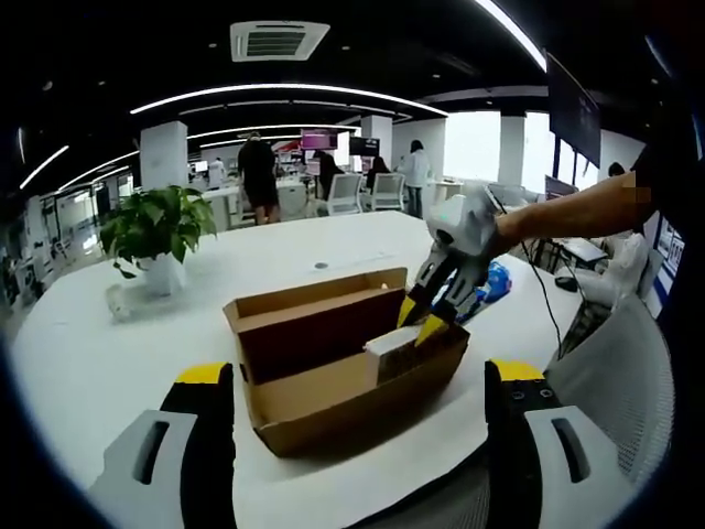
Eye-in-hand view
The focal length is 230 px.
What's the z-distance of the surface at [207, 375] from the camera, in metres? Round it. 0.08 metres
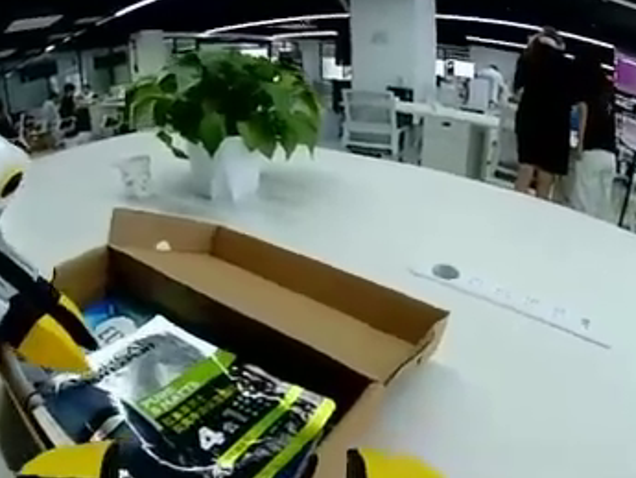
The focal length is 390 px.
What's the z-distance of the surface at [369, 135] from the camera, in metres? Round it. 3.29 metres
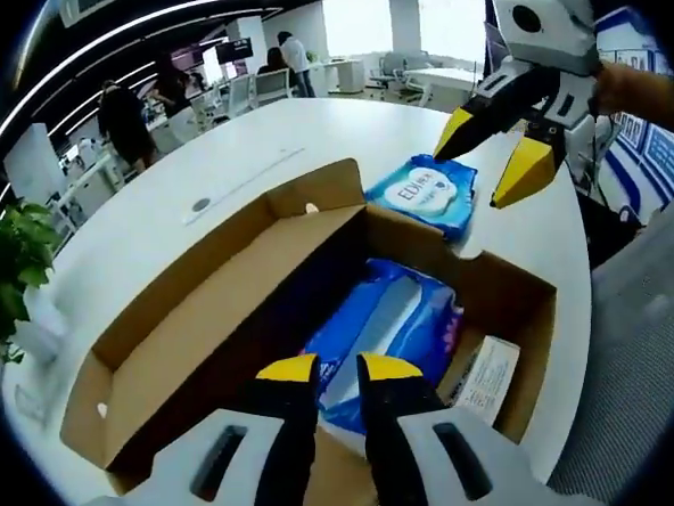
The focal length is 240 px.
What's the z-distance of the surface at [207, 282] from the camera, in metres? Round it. 0.23 metres
